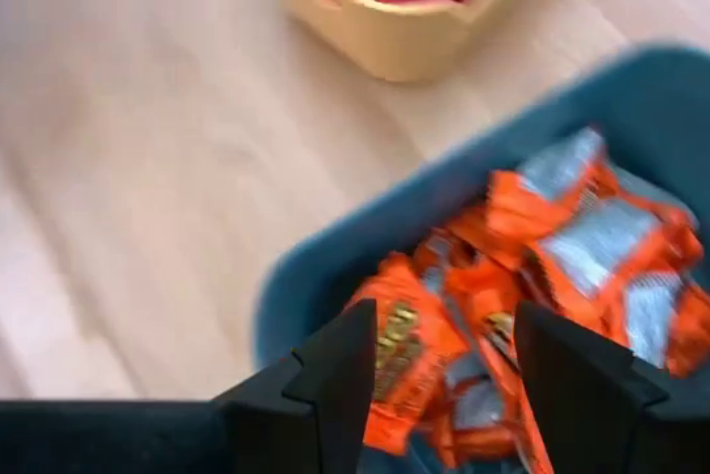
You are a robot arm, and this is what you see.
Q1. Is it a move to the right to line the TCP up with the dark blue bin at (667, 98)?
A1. yes

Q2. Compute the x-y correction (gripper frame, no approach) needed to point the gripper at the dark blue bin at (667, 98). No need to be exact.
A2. To line the gripper up with the dark blue bin at (667, 98) in its own frame, it should move 4 in to the right and 2 in up.

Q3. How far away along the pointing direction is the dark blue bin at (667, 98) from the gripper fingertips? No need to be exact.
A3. The forward distance from the fingertips along the gripper's axis to the dark blue bin at (667, 98) is 4 in.

